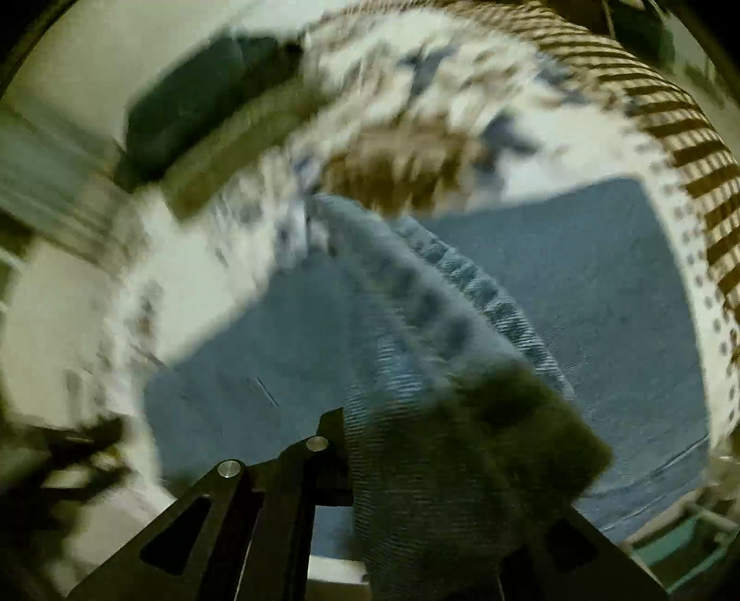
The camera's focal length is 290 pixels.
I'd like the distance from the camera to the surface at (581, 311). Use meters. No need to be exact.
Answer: 0.18 metres
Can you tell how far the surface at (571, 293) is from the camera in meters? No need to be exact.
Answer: 0.19 metres
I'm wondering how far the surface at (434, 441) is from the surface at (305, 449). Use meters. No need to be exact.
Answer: 0.03 metres
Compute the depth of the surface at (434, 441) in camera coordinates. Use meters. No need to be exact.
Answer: 0.07 metres
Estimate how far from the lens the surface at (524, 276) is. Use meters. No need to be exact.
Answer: 0.21 metres
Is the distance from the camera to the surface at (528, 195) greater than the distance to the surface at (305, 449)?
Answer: yes
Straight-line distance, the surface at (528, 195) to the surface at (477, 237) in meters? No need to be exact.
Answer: 0.07 metres
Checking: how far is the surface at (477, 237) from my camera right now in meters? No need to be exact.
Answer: 0.24 metres
